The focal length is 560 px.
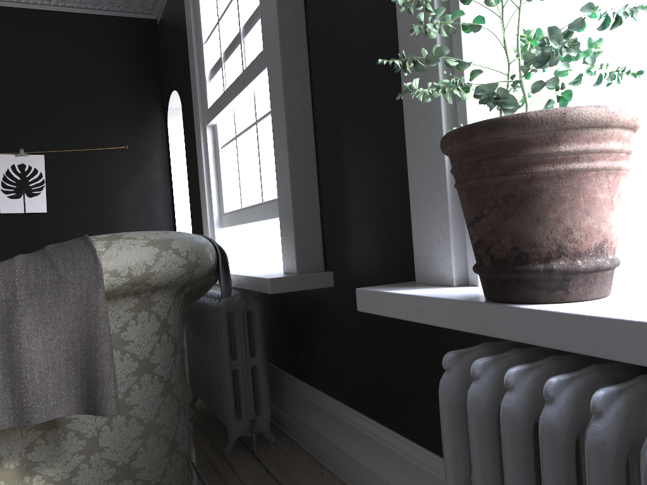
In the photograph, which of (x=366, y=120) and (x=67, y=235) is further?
(x=67, y=235)

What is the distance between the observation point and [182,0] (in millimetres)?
4769

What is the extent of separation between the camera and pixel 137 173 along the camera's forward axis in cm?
591

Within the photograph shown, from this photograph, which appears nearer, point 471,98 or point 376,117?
point 471,98

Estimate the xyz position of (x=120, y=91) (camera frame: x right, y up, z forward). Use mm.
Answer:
(-2118, 1688, 5841)

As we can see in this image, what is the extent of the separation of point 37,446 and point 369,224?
1.37 m

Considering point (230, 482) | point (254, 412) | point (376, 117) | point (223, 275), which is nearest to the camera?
point (376, 117)

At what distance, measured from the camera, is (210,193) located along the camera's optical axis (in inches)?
155

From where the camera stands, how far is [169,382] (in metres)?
2.20

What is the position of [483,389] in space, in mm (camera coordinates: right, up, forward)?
(293, -249, 1024)

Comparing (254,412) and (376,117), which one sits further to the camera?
(254,412)

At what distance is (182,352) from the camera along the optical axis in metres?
2.43

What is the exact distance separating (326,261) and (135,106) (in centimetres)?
425

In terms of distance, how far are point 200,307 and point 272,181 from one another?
854 millimetres

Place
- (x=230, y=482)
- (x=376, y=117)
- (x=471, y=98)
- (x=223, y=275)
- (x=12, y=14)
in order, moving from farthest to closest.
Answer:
(x=12, y=14) → (x=230, y=482) → (x=223, y=275) → (x=376, y=117) → (x=471, y=98)

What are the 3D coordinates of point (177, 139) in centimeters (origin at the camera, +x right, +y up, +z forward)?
(-156, 122, 599)

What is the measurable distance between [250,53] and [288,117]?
0.74 meters

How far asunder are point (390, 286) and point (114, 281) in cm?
89

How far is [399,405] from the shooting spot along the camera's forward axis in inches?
79.7

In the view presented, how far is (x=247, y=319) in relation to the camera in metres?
3.06

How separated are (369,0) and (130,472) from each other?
1.89 meters

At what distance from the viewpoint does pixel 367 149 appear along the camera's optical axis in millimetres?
2085

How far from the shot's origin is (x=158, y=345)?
213 cm
